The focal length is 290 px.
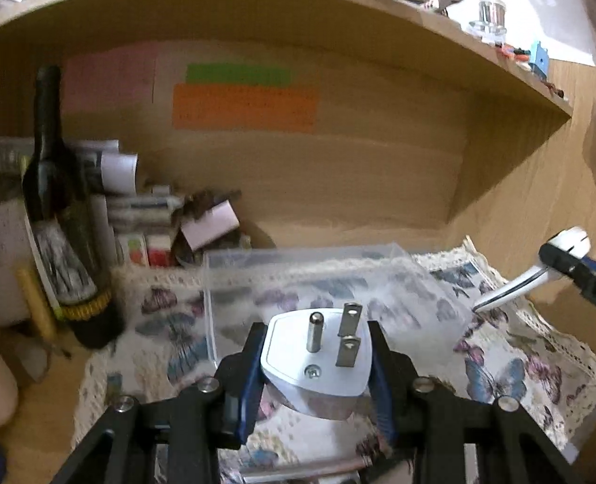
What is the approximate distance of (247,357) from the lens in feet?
0.304

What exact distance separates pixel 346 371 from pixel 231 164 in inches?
14.53

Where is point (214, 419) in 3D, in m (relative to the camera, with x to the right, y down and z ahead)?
(-0.024, 0.048, 0.067)

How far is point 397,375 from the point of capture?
80mm

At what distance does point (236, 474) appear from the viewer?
0.169 meters

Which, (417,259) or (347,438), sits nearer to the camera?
(347,438)

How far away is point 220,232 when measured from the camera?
36.6cm

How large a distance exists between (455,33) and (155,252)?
0.389 meters

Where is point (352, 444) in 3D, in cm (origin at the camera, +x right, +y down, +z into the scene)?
(4.5, 17.3, 20.1)

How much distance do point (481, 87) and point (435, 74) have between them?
0.079m

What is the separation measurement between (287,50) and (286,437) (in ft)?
1.491

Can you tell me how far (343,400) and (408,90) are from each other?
0.477m

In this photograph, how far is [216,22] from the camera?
232mm

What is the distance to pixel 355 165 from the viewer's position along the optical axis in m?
0.457

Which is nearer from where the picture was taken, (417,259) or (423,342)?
(423,342)

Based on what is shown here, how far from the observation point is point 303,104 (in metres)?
0.389

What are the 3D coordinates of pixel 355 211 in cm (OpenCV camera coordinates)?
(9.9, -5.4, 49.7)

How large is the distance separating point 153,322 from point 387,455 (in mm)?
277

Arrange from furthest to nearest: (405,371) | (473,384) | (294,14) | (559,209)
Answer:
(559,209) > (473,384) > (294,14) > (405,371)

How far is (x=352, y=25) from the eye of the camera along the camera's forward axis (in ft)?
0.706

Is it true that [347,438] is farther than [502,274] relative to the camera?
No

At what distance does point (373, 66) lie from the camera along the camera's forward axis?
1.245ft

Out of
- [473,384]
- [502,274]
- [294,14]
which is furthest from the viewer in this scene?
[502,274]
